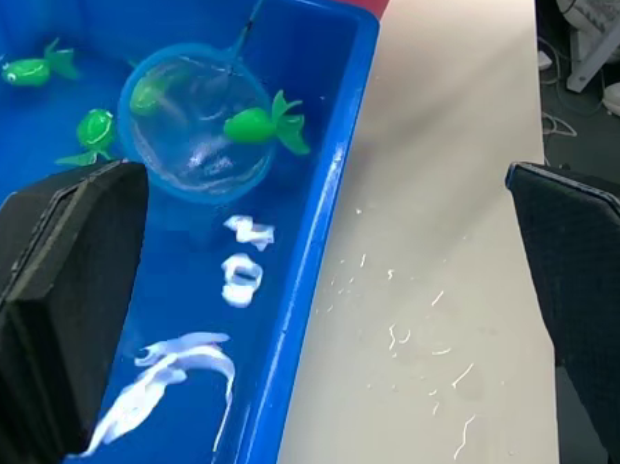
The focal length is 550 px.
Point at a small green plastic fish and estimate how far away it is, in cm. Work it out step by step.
Pixel: (95, 131)
Endpoints: (76, 133), (107, 152)
Size in pixels = √((107 - 76)² + (152 - 133)²) = 36 px
Real size ≈ 1.7 cm
Depth = focal length · real size / size in pixels = 550 · 1.7 / 36 = 26.0 cm
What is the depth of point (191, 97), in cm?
24.7
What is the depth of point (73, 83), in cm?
29.0
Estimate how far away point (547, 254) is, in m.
0.087
